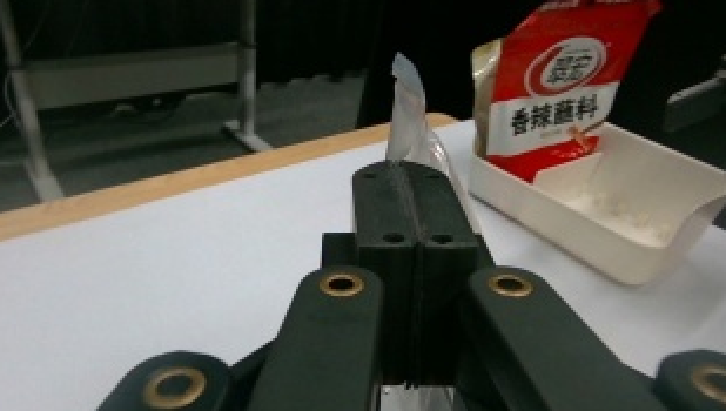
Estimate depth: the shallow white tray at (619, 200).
Roughly 57.5 centimeters from the viewpoint.
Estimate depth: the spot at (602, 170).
Roughly 58.5 centimeters from the viewpoint.
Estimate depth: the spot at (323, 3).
Roughly 259.9 centimeters from the viewpoint.
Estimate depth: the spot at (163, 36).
Roughly 207.3 centimeters from the viewpoint.
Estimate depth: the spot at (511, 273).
Roughly 8.0 centimeters from the viewpoint.
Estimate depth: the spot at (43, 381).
Roughly 30.7 centimeters from the viewpoint.
